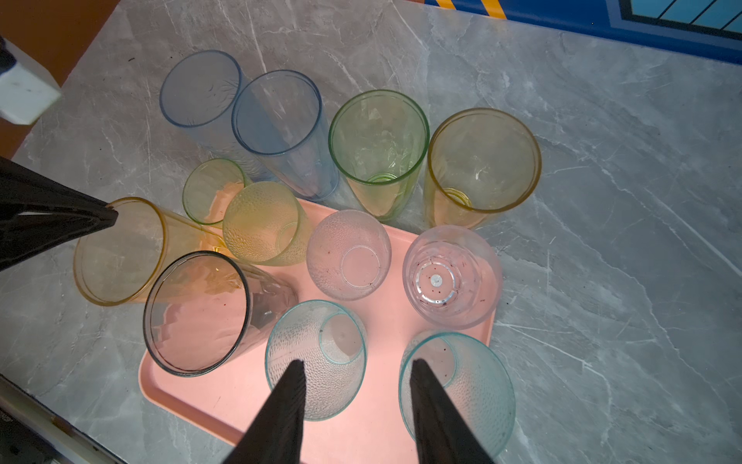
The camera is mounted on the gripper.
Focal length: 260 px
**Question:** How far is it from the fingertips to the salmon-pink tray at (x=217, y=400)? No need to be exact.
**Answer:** around 306 millimeters

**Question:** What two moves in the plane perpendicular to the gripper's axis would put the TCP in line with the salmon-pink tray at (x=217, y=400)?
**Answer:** left: 173 millimeters and down: 220 millimeters

